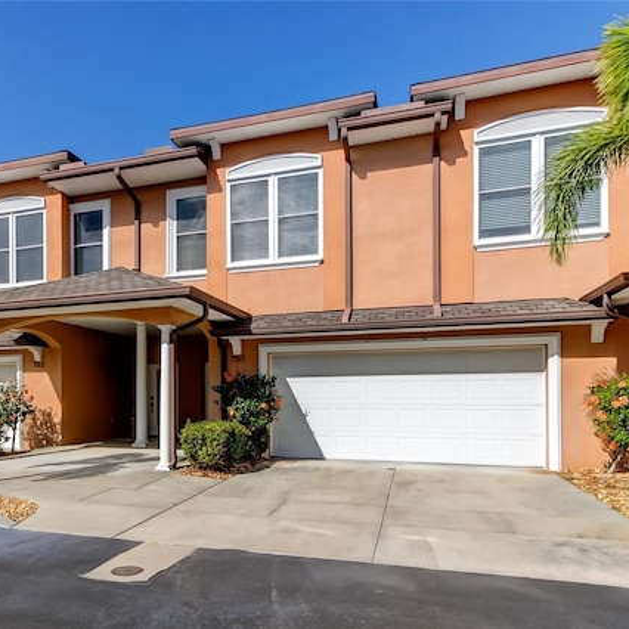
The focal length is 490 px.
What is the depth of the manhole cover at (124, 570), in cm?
488.3
